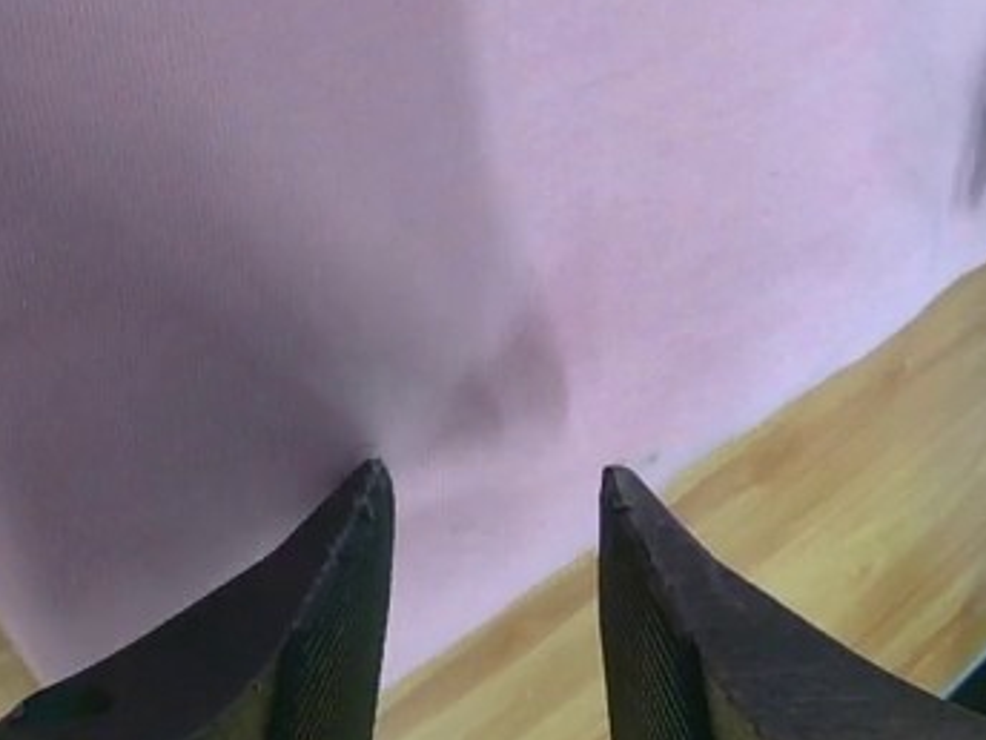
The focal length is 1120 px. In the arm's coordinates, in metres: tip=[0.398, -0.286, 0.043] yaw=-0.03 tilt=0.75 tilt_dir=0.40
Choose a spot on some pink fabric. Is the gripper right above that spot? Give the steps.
Pink fabric: pixel (225, 73)
Where the gripper would land: (416, 434)
Error right in the picture ≈ -0.023 m
Error up in the picture ≈ 0.058 m
Picture right, in the arm's axes = (cos(yaw), sin(yaw)) = (cos(-0.03), sin(-0.03)) = (1.000, -0.030)
Picture up, in the arm's axes = (-sin(yaw), cos(yaw)) = (0.030, 1.000)
Move = error right * picture right + error up * picture up = -0.023 * (1.000, -0.030) + 0.058 * (0.030, 1.000) = (-0.021, 0.059) m
Target = tip + move = (0.398, -0.286) + (-0.021, 0.059) = (0.377, -0.227) m
Distance to move = sqrt((-0.021)^2 + 0.059^2) = 0.063 m
Lined up (within 0.02 m)? 0.063 >= 0.02, so no
